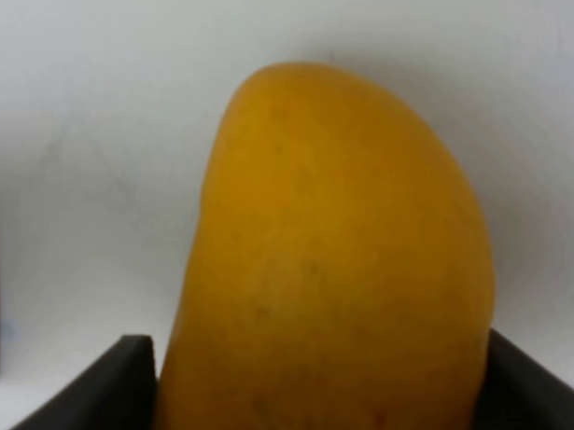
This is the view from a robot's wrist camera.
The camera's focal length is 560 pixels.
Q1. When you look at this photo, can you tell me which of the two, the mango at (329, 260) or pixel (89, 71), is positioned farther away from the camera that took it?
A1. pixel (89, 71)

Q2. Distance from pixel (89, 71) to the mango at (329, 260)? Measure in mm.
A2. 92 millimeters

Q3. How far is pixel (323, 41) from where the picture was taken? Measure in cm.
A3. 13.6 centimeters

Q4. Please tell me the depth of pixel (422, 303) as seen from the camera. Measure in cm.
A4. 8.3 centimeters

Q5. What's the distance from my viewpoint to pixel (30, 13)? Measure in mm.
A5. 140 millimeters

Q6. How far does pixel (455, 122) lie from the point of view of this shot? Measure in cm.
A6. 13.9 centimeters

